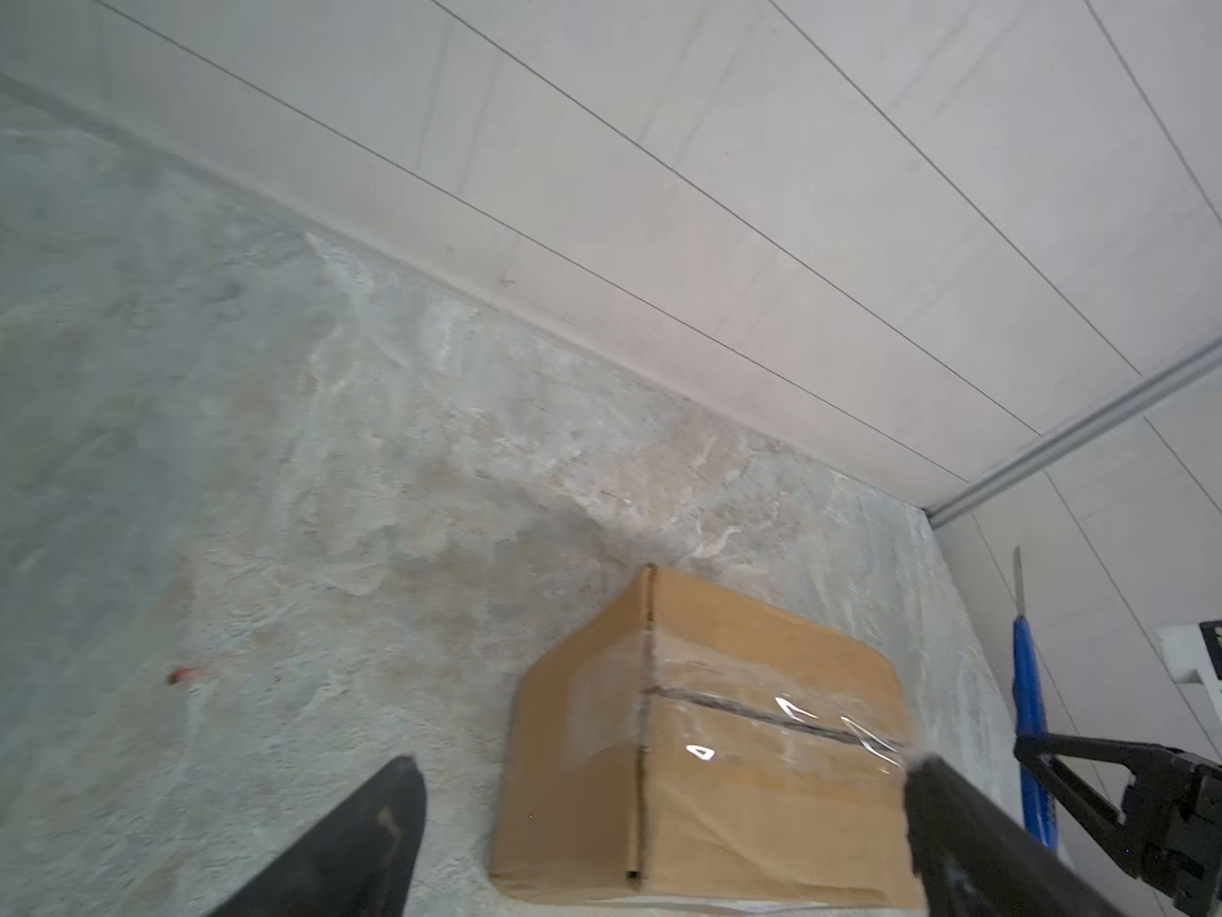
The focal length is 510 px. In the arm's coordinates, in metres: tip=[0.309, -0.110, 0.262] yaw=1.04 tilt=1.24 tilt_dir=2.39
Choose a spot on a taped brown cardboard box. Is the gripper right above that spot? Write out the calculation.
Taped brown cardboard box: pixel (716, 793)
Where the gripper would land: (378, 902)
Error right in the picture ≈ 0.092 m
Error up in the picture ≈ 0.026 m
Picture right, in the arm's axes = (cos(yaw), sin(yaw)) = (cos(1.04), sin(1.04)) = (0.506, 0.862)
Picture up, in the arm's axes = (-sin(yaw), cos(yaw)) = (-0.862, 0.506)
Move = error right × picture right + error up × picture up = 0.092 × (0.506, 0.862) + 0.026 × (-0.862, 0.506) = (0.024, 0.092) m
New position = tip + move = (0.309, -0.110) + (0.024, 0.092) = (0.333, -0.018) m
Length of the move = √(0.024² + 0.092²) = 0.095 m
Lined up (within 0.02 m)? 0.095 ≥ 0.02, so no
